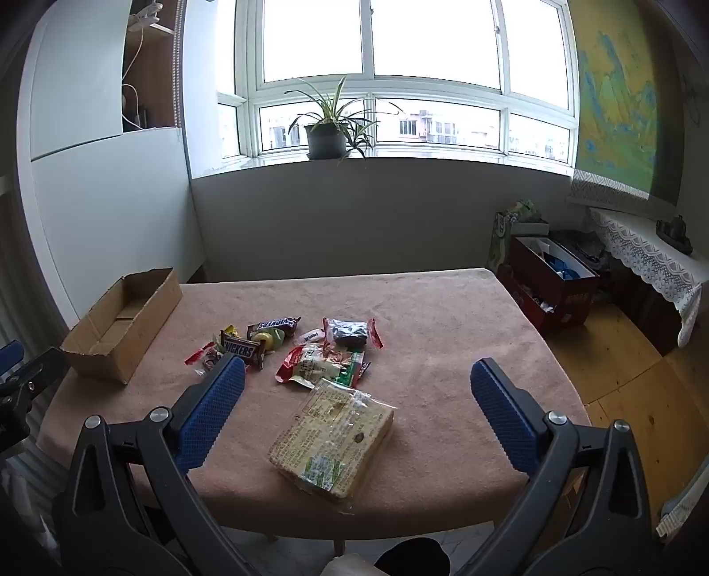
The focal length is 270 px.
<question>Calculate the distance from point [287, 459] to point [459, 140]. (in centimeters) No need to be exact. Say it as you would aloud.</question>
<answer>One hundred seventy-eight centimetres</answer>
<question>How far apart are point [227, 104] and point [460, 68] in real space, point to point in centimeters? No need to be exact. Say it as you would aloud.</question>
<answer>One hundred thirty-nine centimetres</answer>
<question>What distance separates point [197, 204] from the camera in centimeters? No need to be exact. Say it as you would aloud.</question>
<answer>Eighty-five centimetres</answer>
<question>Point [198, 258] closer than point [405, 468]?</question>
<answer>No</answer>
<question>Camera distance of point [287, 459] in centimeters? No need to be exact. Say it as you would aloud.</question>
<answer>Nineteen centimetres</answer>
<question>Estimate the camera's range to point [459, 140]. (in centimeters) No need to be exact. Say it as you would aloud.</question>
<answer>One hundred forty-seven centimetres</answer>
